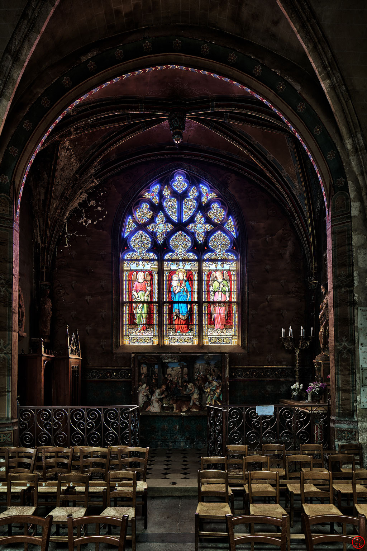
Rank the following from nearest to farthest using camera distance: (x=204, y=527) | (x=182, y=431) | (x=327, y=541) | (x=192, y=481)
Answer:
(x=327, y=541) < (x=204, y=527) < (x=192, y=481) < (x=182, y=431)

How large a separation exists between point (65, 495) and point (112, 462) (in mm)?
1429

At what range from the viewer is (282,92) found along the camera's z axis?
10.3m

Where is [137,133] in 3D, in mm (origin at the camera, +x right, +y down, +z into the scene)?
(-1262, -3863, 14344)

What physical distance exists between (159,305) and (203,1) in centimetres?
860

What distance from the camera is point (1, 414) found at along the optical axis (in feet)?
30.5

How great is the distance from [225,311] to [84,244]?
185 inches

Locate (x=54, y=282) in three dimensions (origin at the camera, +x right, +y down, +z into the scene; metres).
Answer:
(-3.77, 0.20, 15.43)

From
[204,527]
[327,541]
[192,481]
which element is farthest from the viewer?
[192,481]

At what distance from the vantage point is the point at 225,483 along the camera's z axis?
703cm

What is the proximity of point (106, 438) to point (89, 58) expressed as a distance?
754cm

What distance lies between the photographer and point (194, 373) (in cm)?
1480

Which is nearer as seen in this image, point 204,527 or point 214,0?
point 204,527

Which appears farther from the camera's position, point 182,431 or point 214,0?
point 182,431

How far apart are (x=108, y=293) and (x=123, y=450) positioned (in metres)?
7.88

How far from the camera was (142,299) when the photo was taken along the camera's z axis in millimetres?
15969

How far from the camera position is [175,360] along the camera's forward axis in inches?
580

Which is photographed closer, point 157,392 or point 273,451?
point 273,451

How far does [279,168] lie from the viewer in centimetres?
1457

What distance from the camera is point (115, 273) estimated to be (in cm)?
1577

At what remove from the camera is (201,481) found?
711 cm

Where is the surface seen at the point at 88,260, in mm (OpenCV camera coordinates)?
(-2826, -442, 15672)

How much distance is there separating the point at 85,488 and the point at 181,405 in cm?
780
